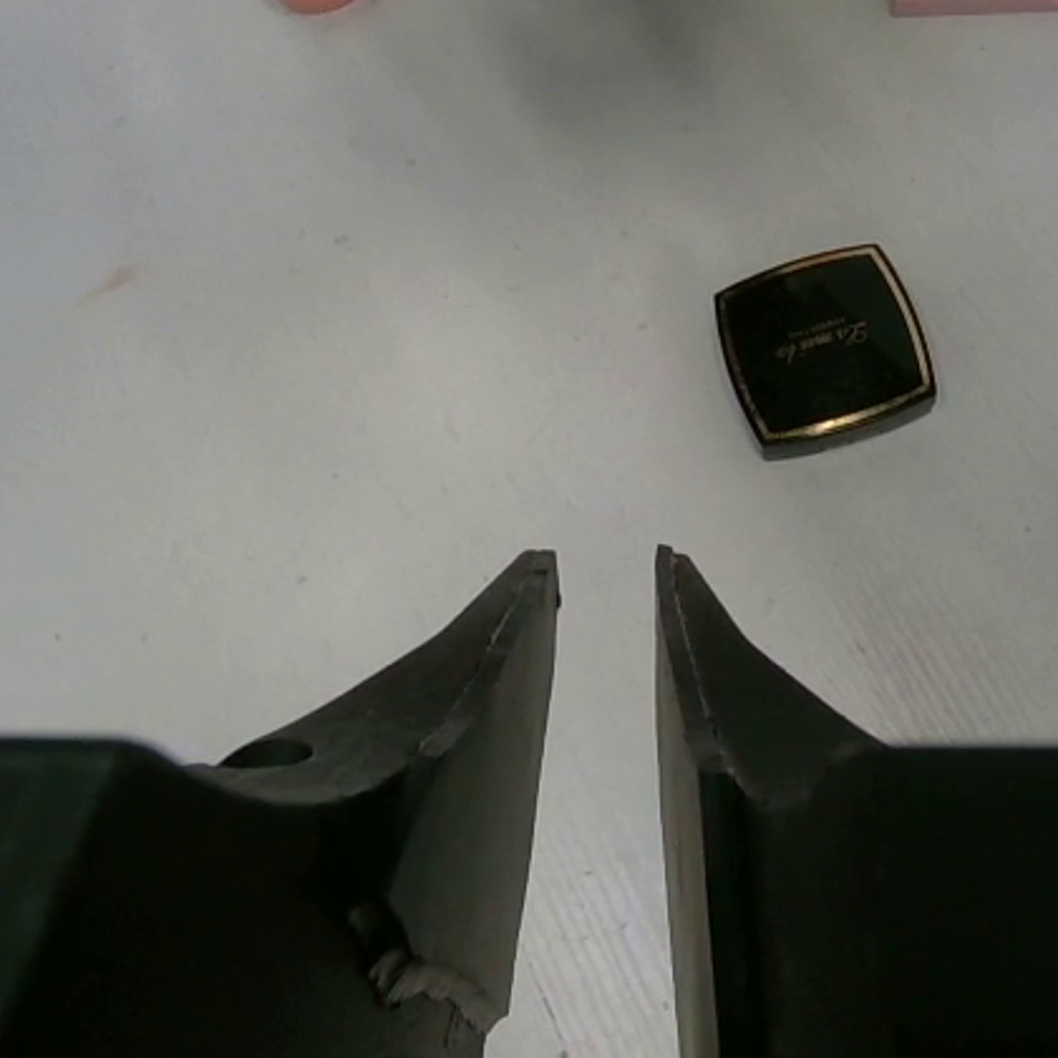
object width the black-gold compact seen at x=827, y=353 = 6.5 cm.
